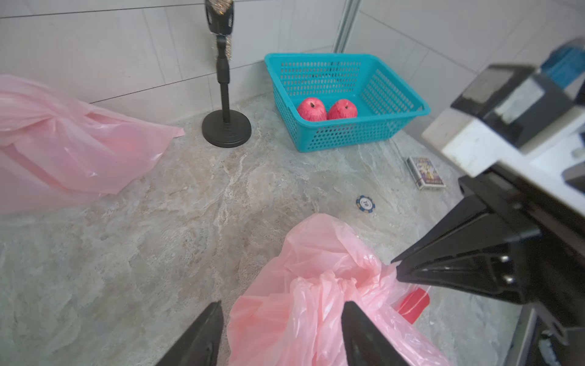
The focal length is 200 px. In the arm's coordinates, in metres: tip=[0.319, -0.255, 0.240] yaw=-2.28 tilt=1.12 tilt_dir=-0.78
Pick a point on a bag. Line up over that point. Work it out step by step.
Bag: at (76, 150)
Going straight down, the gripper lands at: (261, 337)
Error right in the picture ≈ -0.250 m
Error up in the picture ≈ 0.177 m
Picture right, in the arm's axes = (cos(yaw), sin(yaw)) = (cos(-2.28), sin(-2.28)) = (-0.651, -0.759)
Picture up, in the arm's axes = (-sin(yaw), cos(yaw)) = (0.759, -0.651)
Move = error right · picture right + error up · picture up = -0.250 · (-0.651, -0.759) + 0.177 · (0.759, -0.651) = (0.297, 0.075) m
Goal = tip + move = (0.319, -0.255) + (0.297, 0.075) = (0.616, -0.180) m
Length of the move = √(0.297² + 0.075²) = 0.306 m
Lined up before moving (within 0.02 m)? 0.306 ≥ 0.02, so no
